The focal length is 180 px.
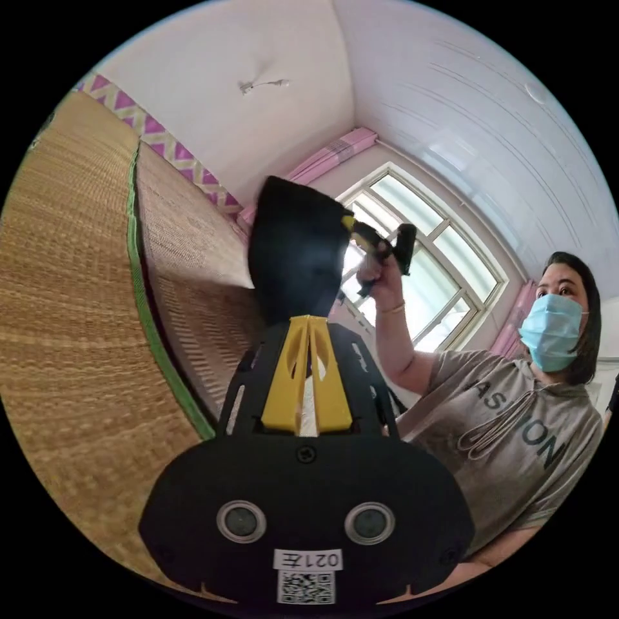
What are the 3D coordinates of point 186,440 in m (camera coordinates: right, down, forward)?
(-0.150, 0.151, 0.158)

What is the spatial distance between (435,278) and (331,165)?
9.081 feet

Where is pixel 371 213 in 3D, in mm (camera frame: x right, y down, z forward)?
(1116, -1863, 2915)

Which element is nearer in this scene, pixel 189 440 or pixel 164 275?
pixel 189 440

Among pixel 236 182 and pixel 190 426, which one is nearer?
pixel 190 426

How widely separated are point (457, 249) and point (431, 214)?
81.2 centimetres

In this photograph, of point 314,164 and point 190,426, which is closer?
point 190,426

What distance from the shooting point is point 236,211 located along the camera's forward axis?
2.876 m

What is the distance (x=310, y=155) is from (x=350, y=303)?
2.969 metres

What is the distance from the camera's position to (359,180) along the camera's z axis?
2691mm

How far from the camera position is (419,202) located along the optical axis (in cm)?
270.7

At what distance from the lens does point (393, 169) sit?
2694 millimetres

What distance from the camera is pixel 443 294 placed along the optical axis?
2552mm

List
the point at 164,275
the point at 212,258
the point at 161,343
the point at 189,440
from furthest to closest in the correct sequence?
the point at 212,258, the point at 164,275, the point at 161,343, the point at 189,440

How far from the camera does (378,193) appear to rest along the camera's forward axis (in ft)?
9.497

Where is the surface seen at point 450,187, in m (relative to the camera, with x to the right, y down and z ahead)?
(2.503, -2.300, 2.172)

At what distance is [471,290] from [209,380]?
357.5cm

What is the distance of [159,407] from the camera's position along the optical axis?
0.520 feet

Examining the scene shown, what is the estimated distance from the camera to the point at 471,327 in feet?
7.511

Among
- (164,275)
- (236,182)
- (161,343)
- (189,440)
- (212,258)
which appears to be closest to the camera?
(189,440)

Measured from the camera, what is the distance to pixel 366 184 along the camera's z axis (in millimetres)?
2861

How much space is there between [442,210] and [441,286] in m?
1.487

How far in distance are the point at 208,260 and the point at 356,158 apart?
3.744 meters
